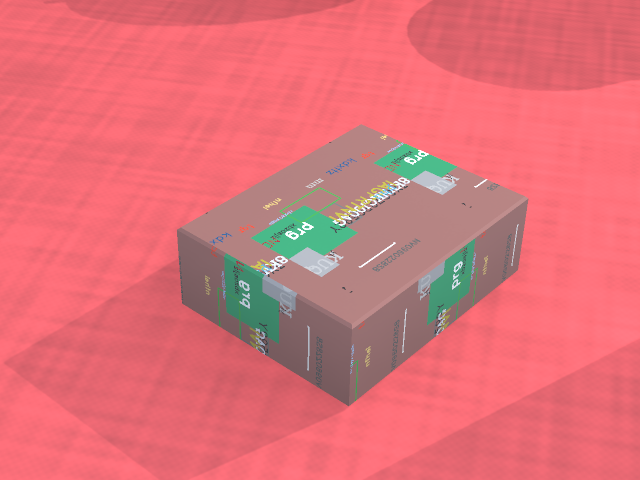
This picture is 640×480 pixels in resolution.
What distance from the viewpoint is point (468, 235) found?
31.0cm

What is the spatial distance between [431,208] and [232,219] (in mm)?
57

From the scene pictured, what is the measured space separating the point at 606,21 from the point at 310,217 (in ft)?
0.770

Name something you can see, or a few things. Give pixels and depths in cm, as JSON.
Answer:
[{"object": "box", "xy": [351, 258], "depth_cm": 30.1}]

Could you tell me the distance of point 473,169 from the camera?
0.391 meters

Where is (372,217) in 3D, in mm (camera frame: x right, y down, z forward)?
(15, -6, 317)

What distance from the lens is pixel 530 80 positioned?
44.6 centimetres

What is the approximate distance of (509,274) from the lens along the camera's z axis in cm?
33.9

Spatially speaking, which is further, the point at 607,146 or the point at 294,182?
the point at 607,146

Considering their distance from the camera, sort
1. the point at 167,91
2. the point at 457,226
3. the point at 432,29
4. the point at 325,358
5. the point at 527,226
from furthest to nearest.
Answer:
the point at 432,29 > the point at 167,91 > the point at 527,226 > the point at 457,226 > the point at 325,358

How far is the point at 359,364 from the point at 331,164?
0.246 feet

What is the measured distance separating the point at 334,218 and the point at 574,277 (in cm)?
7.9

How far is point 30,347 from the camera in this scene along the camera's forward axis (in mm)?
311

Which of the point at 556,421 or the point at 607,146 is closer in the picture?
the point at 556,421

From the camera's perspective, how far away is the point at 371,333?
287mm

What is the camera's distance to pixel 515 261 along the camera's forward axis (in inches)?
13.32

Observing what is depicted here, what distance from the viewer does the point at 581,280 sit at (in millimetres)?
340

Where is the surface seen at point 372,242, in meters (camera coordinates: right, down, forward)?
(0.014, 0.001, 0.307)
